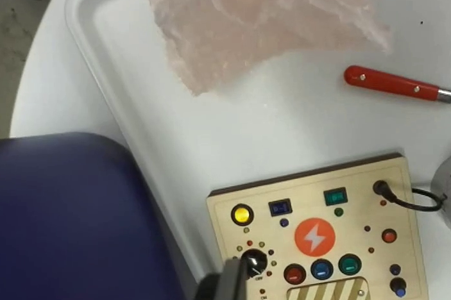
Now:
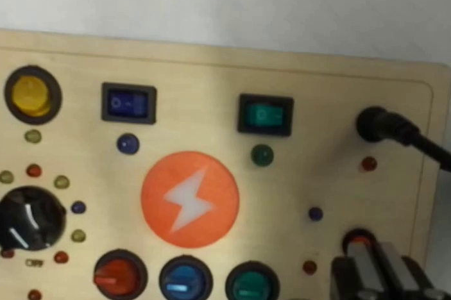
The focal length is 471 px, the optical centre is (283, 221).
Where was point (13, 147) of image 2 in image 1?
[239, 236]
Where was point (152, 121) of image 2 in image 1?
[291, 211]
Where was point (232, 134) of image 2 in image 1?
[325, 207]
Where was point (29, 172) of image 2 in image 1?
[248, 244]
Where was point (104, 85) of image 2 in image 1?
[269, 203]
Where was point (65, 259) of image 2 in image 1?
[270, 274]
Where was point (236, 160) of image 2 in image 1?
[329, 217]
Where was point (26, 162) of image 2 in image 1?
[246, 240]
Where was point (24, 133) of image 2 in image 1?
[242, 230]
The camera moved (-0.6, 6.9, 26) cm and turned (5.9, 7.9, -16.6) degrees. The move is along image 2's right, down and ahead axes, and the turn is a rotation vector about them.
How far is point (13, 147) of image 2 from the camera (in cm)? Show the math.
In image 1: (239, 236)
Lens distortion: small
Without the rotation = (239, 236) rotated by (-5.9, -7.9, 16.6) degrees = (163, 262)
Disparity in x = 163 - 13 = 150 px
Pixels from centre = 163 - 283 = -120 px
Depth = (focal length * move right - pixels from centre * move ahead) / disparity = (471 * (-0.6) - (-120) * 26) / 150 = (-282.6 - (-3120)) / 150 = 2837.4 / 150 = 18.9 cm
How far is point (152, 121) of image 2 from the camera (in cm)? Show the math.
In image 1: (291, 211)
Lens distortion: small
Without the rotation = (291, 211) rotated by (-5.9, -7.9, 16.6) degrees = (222, 252)
Disparity in y = 252 - 121 = 131 px
Pixels from centre = 252 - 221 = 31 px
Depth = (focal length * move down - pixels from centre * move ahead) / disparity = (471 * 6.9 - 31 * 26) / 131 = (3249.9 - 806) / 131 = 2443.9 / 131 = 18.7 cm
